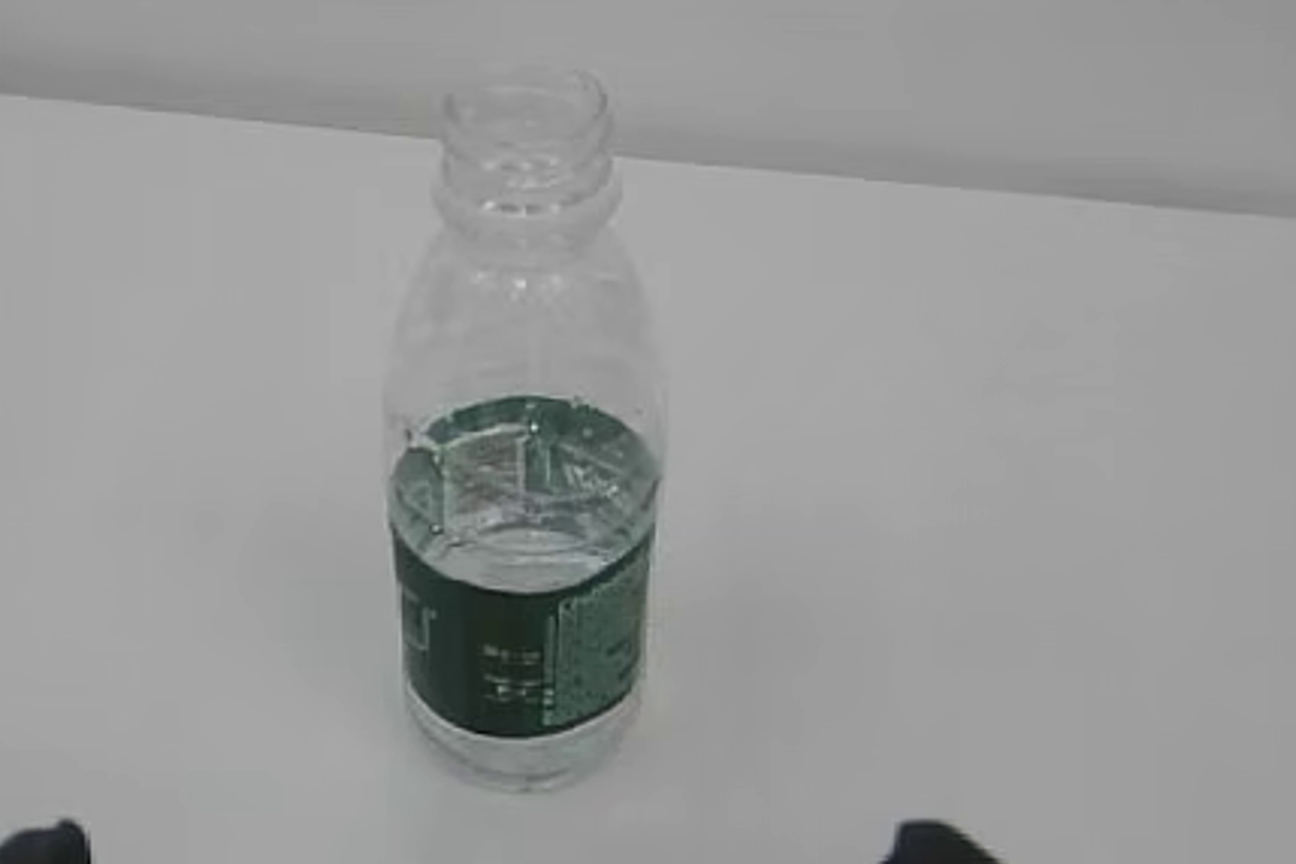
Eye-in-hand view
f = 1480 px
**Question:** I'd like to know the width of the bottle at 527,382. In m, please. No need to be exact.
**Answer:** Maybe 0.06 m.

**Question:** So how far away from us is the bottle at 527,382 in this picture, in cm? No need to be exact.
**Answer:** 29 cm or so.

